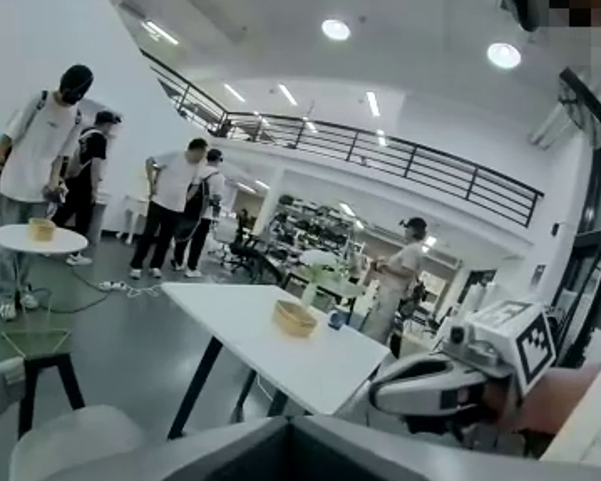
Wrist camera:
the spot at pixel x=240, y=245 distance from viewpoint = 4.56 metres.
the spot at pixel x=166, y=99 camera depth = 3.89 metres.
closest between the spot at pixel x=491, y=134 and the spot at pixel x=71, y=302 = The spot at pixel x=71, y=302.
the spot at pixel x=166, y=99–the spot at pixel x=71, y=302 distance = 3.77 metres.
